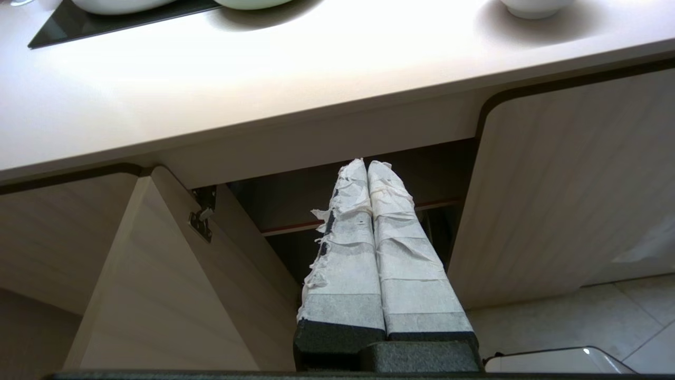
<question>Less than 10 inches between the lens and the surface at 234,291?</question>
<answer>no</answer>
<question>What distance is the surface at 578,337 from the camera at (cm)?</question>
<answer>about 102.0 centimetres</answer>
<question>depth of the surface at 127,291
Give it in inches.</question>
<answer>about 13.8 inches</answer>
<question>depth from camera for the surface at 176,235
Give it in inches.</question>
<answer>about 17.3 inches</answer>
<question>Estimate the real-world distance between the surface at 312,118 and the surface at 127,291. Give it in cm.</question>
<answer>about 26.4 centimetres</answer>
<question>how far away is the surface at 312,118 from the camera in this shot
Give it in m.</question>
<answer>about 0.374 metres</answer>
